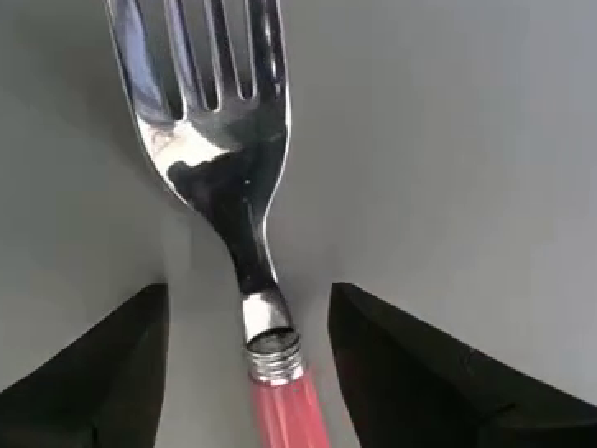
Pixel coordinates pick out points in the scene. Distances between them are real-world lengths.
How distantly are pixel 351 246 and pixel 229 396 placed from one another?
0.138ft

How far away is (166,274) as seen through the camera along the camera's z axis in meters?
0.099

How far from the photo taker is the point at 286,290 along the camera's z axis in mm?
108

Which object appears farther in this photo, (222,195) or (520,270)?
(520,270)

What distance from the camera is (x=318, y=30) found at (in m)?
0.088

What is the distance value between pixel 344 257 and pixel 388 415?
32 millimetres

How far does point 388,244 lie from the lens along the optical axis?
0.109 meters

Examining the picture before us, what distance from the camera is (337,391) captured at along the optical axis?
12.3 cm

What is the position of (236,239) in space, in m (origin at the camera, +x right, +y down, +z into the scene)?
(-0.011, 0.003, 0.096)

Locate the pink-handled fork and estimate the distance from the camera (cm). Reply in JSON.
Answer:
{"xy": [239, 175], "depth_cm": 9.1}

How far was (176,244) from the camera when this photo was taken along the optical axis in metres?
0.097

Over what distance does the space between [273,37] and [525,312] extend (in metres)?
0.083

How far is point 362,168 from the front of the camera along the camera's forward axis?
0.101 m

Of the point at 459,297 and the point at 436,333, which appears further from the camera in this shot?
the point at 459,297

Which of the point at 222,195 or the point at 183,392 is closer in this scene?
the point at 222,195

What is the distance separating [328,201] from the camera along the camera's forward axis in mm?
102

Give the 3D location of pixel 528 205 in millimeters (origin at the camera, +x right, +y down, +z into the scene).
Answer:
(45, -4, 114)
